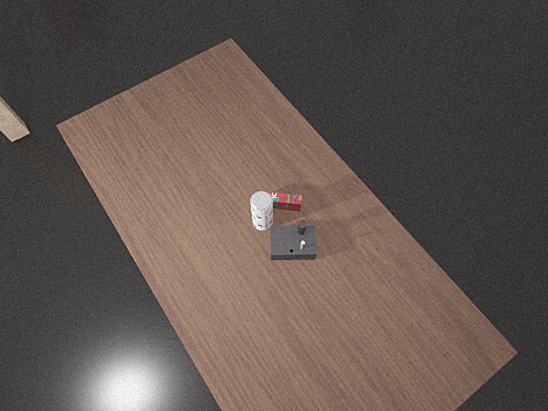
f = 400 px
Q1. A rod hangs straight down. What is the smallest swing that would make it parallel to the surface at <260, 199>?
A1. 90°

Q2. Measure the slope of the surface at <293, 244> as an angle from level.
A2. 0°

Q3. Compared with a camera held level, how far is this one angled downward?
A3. 65°

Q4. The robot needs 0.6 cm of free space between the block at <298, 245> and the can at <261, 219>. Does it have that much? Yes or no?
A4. yes

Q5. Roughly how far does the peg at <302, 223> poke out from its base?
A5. 4.9 cm

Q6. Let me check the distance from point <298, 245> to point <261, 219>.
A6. 11.2 cm

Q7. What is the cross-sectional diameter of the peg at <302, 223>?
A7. 2.1 cm

